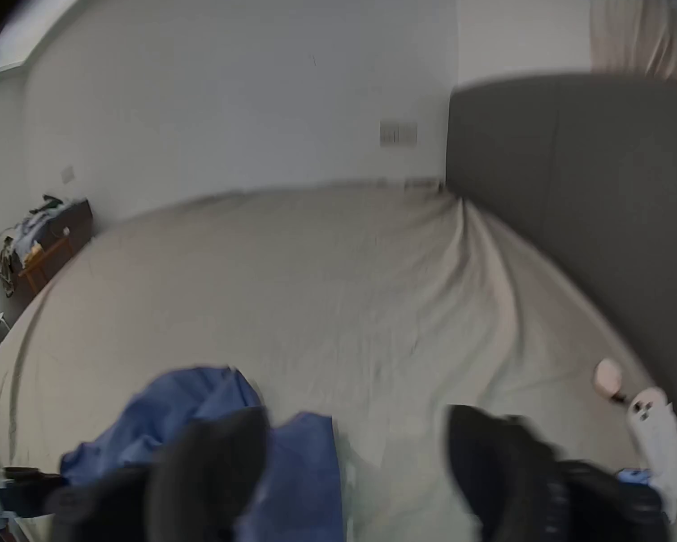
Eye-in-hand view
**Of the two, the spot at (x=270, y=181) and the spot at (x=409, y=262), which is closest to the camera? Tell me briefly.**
The spot at (x=409, y=262), by the look of it.

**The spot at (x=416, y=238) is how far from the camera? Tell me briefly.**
Maybe 575 millimetres.

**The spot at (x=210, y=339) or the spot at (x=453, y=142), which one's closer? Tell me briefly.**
The spot at (x=210, y=339), I think.

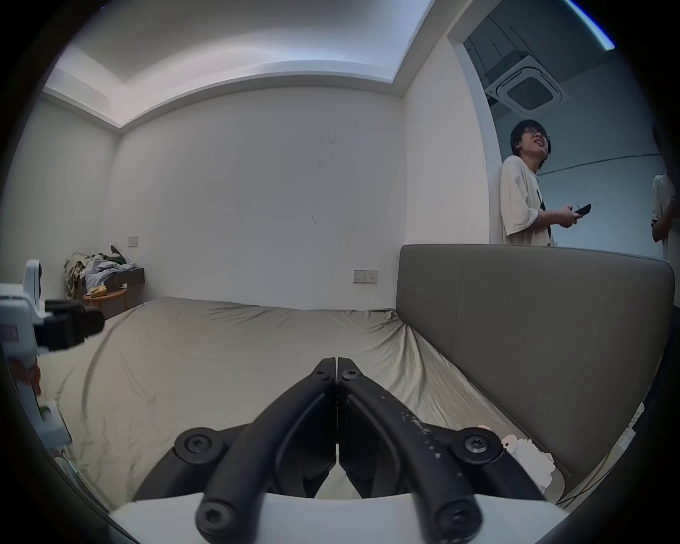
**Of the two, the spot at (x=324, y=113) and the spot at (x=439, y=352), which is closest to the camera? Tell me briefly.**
The spot at (x=439, y=352), by the look of it.

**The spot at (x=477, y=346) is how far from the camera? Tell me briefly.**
Maybe 565 millimetres.

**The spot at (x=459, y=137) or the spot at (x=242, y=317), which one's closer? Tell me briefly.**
The spot at (x=459, y=137), I think.

